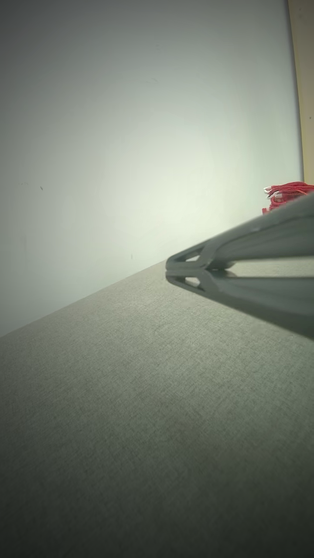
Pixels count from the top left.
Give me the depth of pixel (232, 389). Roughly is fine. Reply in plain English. Pixel (232, 389) appears at a camera distance of 15 centimetres.
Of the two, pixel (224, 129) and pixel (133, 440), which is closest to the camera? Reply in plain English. Of pixel (224, 129) and pixel (133, 440), nearest the camera position is pixel (133, 440).
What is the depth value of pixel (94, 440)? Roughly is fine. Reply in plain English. In camera coordinates, pixel (94, 440) has a depth of 14 centimetres.
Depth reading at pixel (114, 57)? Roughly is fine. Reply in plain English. Relative to the camera, pixel (114, 57) sits at a depth of 55 centimetres.
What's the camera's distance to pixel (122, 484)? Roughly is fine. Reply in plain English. Pixel (122, 484) is at a depth of 12 centimetres.
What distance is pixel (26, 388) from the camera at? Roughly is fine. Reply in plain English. The distance between the camera and pixel (26, 388) comes out to 21 centimetres.
